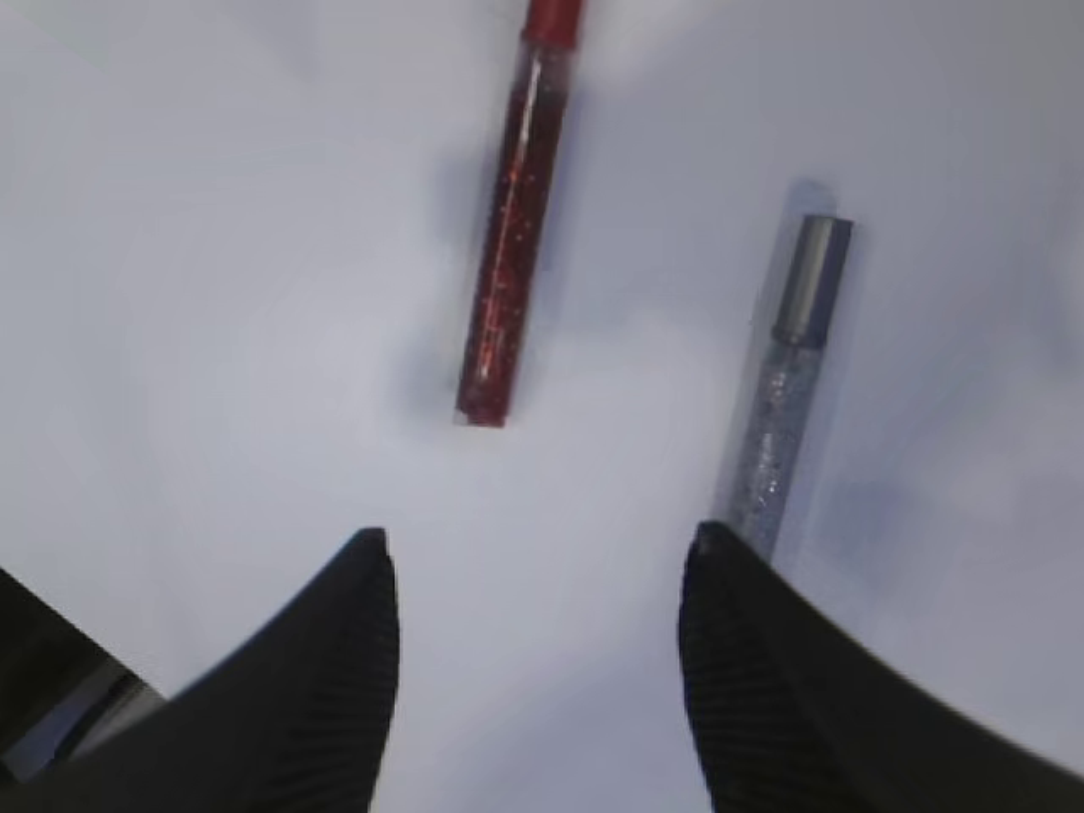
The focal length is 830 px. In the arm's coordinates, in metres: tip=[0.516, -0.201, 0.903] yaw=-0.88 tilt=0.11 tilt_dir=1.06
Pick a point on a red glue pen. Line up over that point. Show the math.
Red glue pen: at (544, 71)
Where the gripper would land: (545, 338)
Error right in the picture ≈ -0.001 m
Error up in the picture ≈ 0.068 m
Picture right, in the arm's axes = (cos(yaw), sin(yaw)) = (cos(-0.88), sin(-0.88)) = (0.637, -0.771)
Picture up, in the arm's axes = (-sin(yaw), cos(yaw)) = (0.771, 0.637)
Move = error right * picture right + error up * picture up = -0.001 * (0.637, -0.771) + 0.068 * (0.771, 0.637) = (0.052, 0.044) m
Goal = tip + move = (0.516, -0.201) + (0.052, 0.044) = (0.568, -0.157) m
Length of the move = sqrt(0.052^2 + 0.044^2) = 0.068 m
Lined up already (within 0.02 m)? 0.068 >= 0.02, so no
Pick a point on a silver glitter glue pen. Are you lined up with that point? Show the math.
Silver glitter glue pen: at (788, 368)
Where the gripper would land: (545, 338)
Error right in the picture ≈ 0.063 m
Error up in the picture ≈ -0.003 m
Picture right, in the arm's axes = (cos(yaw), sin(yaw)) = (cos(-0.88), sin(-0.88)) = (0.637, -0.771)
Picture up, in the arm's axes = (-sin(yaw), cos(yaw)) = (0.771, 0.637)
Move = error right * picture right + error up * picture up = 0.063 * (0.637, -0.771) + (-0.003) * (0.771, 0.637) = (0.038, -0.050) m
Goal = tip + move = (0.516, -0.201) + (0.038, -0.050) = (0.554, -0.251) m
Length of the move = sqrt(0.038^2 + (-0.050)^2) = 0.063 m
Lined up (within 0.02 m)? 0.063 >= 0.02, so no
